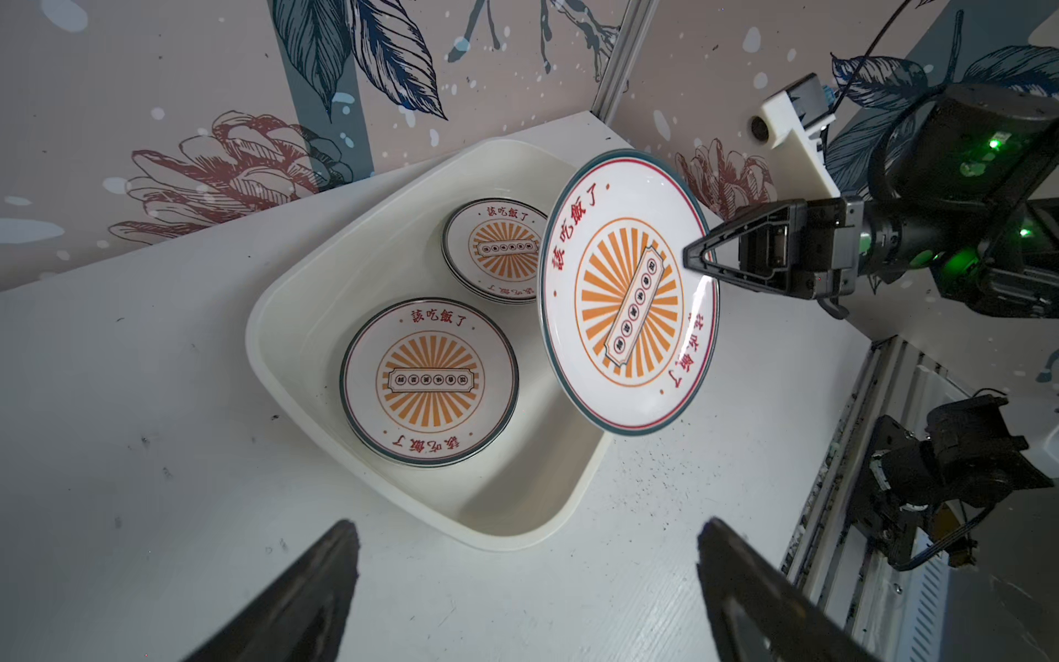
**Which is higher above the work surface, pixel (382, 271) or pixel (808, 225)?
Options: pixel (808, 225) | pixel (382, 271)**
pixel (808, 225)

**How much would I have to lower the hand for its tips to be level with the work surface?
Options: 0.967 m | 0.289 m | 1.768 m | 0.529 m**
0.289 m

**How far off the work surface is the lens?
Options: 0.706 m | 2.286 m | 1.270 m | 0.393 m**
0.393 m

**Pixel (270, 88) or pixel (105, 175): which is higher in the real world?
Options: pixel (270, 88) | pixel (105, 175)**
pixel (270, 88)

